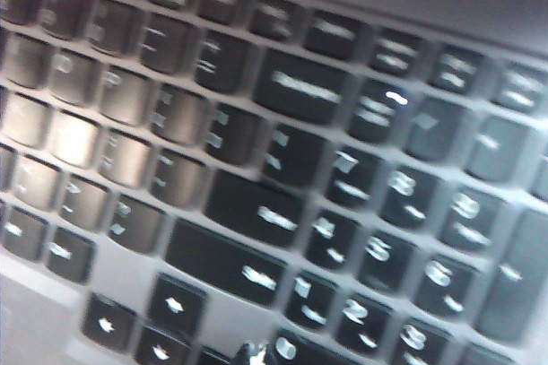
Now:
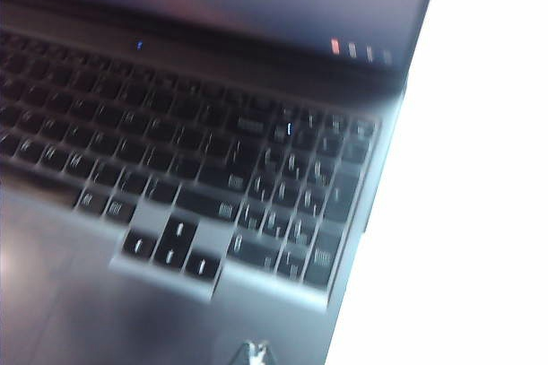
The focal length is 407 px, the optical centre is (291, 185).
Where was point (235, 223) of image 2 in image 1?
[277, 308]
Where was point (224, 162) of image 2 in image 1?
[254, 177]
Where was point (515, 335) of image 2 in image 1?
out of view
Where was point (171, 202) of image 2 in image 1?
[158, 252]
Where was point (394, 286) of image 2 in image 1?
out of view
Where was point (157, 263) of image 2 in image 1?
[141, 360]
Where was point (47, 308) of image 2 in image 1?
out of view
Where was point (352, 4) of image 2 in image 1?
out of view
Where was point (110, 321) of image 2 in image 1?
out of view
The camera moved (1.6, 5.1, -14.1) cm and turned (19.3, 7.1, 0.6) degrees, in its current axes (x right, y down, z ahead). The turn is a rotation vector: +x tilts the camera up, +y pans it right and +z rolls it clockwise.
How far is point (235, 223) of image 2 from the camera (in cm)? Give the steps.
Match in image 1: (277, 308)
Lens distortion: small
Without the rotation = (277, 308) rotated by (-19.3, -7.1, -0.6) degrees = (220, 486)
Parallax in y = 486 - 223 = 263 px
Pixels from centre = 486 - 185 = 301 px
Depth = (focal length × move down - pixels from centre × move ahead) / parallax = (407 × 5.1 - 301 × (-14.1)) / 263 = (2075.7 - (-4244.1)) / 263 = 6319.8 / 263 = 24.0 cm
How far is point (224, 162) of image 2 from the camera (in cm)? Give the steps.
Match in image 1: (254, 177)
Lens distortion: small
Without the rotation = (254, 177) rotated by (-19.3, -7.1, -0.6) degrees = (199, 321)
Parallax in y = 321 - 162 = 159 px
Pixels from centre = 321 - 185 = 136 px
Depth = (focal length × move down - pixels from centre × move ahead) / parallax = (407 × 5.1 - 136 × (-14.1)) / 159 = (2075.7 - (-1917.6)) / 159 = 3993.3 / 159 = 25.1 cm
